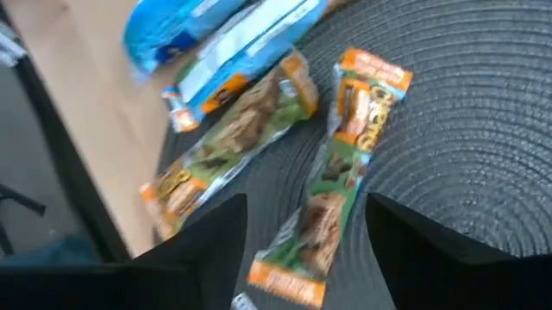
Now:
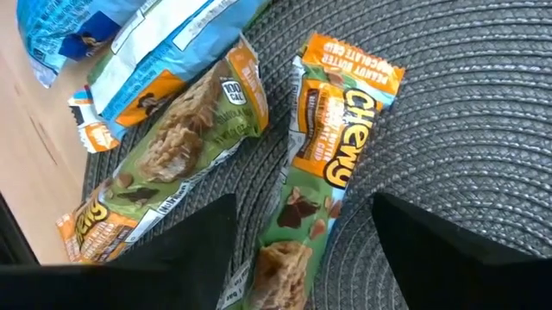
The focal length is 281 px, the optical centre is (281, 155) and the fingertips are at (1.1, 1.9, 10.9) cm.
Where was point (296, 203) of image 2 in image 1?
[336, 164]
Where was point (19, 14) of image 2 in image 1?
[128, 31]
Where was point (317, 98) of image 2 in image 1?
[352, 91]
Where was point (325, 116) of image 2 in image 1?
[357, 104]
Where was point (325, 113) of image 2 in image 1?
[357, 101]
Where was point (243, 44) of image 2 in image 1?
[295, 55]
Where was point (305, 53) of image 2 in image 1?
[343, 61]
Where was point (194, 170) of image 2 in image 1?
[256, 145]
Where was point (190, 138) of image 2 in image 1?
[257, 120]
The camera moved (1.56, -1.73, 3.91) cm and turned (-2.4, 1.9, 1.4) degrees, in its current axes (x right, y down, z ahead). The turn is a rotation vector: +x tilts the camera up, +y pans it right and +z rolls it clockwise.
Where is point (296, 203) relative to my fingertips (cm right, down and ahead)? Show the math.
In image 1: (336, 164)
Lens distortion: small
Corrected for the turn = (336, 164) rotated by (2.4, -1.9, -1.4) degrees = (326, 151)
Disparity in y = 151 - 203 = -52 px
Pixels from centre = 151 - 155 = -4 px
Depth = (focal length × move down - pixels from centre × move ahead) / disparity = (281 × (-1.73) - (-4) × 3.91) / (-52) = (-486.13 - (-15.64)) / (-52) = -470.49 / (-52) = 9.0 cm
Right of the camera = (x - centre x) × depth / focal length = (296 - 281) × 9.0 / 281 = 0.5 cm
Down from the camera = (y - centre y) × depth / focal length = (203 - 155) × 9.0 / 281 = 1.5 cm
From the fingertips = (right, down, depth) - fingertips = (0.5, 1.5, 9.0) - (1.1, 1.9, 10.9) = (-0.6, -0.4, -1.9) cm
If I closed now, would that point be between the fingertips? yes
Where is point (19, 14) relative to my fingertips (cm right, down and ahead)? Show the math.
In image 1: (128, 31)
Lens distortion: small
Corrected for the turn = (128, 31) rotated by (2.4, -1.9, -1.4) degrees = (109, 18)
Disparity in x = 109 - 19 = 90 px
Pixels from centre = 109 - 281 = -172 px
Depth = (focal length × move right - pixels from centre × move ahead) / disparity = (281 × 1.56 - (-172) × 3.91) / 90 = (438.36 - (-672.52)) / 90 = 1110.88 / 90 = 12.3 cm
Right of the camera ≈ -11.6 cm
Down from the camera ≈ -6.3 cm
From the fingertips = (right, down, depth) - fingertips = (-11.6, -6.3, 12.3) - (1.1, 1.9, 10.9) = (-12.7, -8.2, 1.4) cm
If I closed now, would that point be between the fingertips? no
